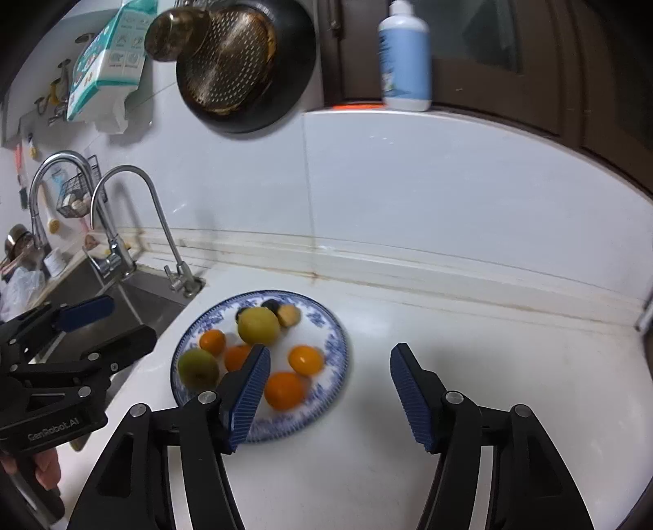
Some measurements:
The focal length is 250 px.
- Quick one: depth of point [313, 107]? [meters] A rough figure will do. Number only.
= 0.28
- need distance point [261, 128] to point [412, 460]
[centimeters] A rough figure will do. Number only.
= 42
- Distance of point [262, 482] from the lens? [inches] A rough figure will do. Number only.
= 7
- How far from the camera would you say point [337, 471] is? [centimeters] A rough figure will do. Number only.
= 18
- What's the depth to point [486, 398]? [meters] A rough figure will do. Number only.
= 0.21
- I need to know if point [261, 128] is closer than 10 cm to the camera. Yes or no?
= no
